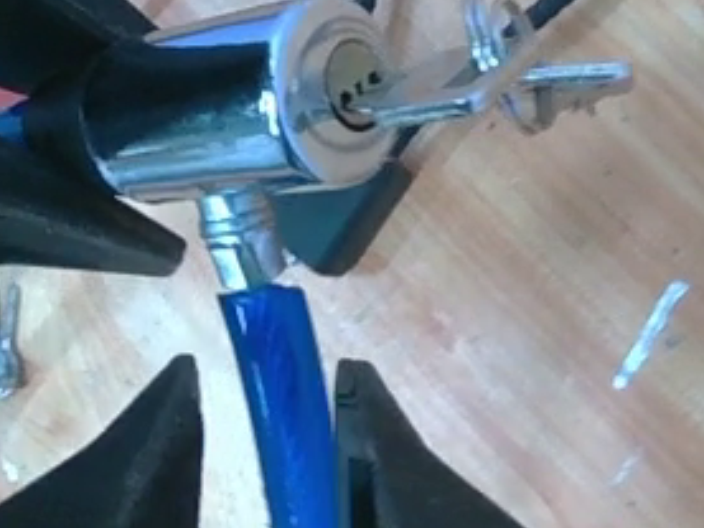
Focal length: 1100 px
Input: What distance is the spot at pixel (423, 308) from the camera at (millimeters)? Number only.
Output: 260
Input: If I'm looking through this camera, how far away is the spot at pixel (308, 272) (millimeters)? Number only.
Output: 275
Input: What's the depth of the spot at pixel (512, 473) in this frame (millimeters)? Number only.
Output: 248
Input: What's the range from the camera to the spot at pixel (641, 6) (millimeters)? Number only.
Output: 239
Input: From the camera, how far is the spot at pixel (568, 331) (millimeters)? Number only.
Output: 243
Input: Work out how far the spot at pixel (354, 211) is from the camera's viewpoint. I need it in millimeters. Number only.
Output: 253
Input: Please tell me the depth of the spot at pixel (697, 468) as seen from the camera. I need it in millimeters. Number only.
Output: 229
